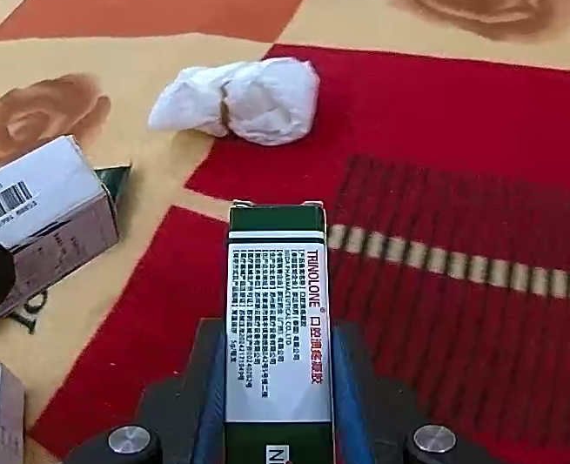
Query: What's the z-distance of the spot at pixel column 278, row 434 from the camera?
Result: 10.5 cm
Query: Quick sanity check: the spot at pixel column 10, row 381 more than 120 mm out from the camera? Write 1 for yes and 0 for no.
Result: 1
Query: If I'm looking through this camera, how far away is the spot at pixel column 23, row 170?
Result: 14.6 cm
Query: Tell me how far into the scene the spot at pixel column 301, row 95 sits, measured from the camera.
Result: 25.7 cm
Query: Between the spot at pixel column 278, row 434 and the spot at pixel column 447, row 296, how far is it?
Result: 11.6 cm
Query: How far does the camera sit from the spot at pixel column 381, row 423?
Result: 8.7 cm
